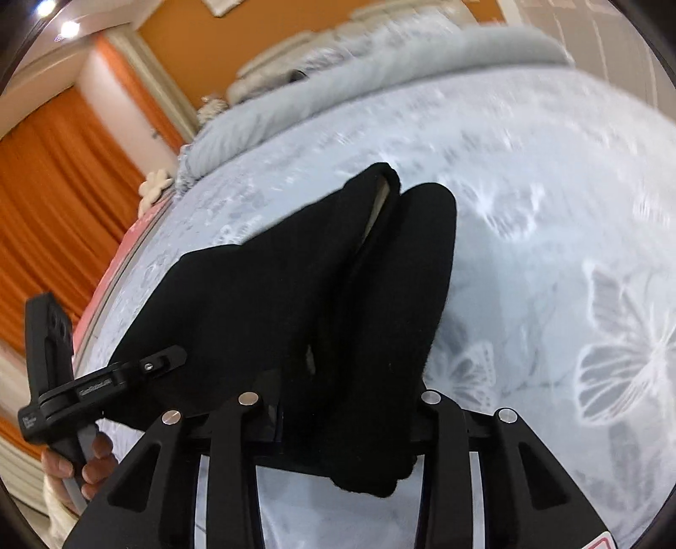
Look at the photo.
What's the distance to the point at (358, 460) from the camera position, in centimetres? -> 6.9
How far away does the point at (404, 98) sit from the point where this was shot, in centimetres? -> 51.6
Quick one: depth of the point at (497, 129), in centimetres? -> 26.7
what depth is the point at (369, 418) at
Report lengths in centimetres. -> 7.7
